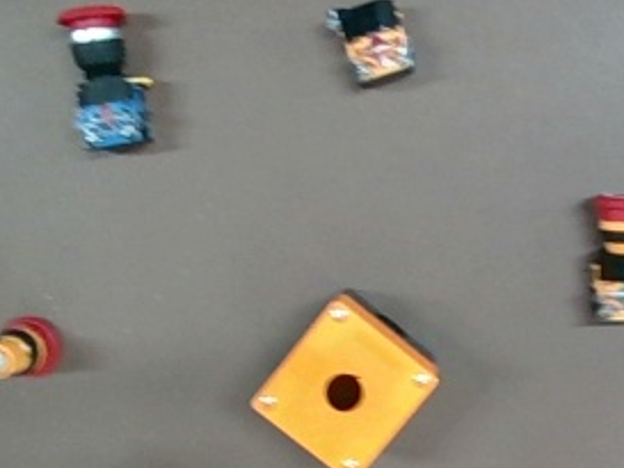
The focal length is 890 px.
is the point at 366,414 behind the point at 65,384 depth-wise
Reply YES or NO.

NO

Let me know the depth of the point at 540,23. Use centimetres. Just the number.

51.7

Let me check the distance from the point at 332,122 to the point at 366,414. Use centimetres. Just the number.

17.4

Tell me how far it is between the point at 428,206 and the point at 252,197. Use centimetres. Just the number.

10.6

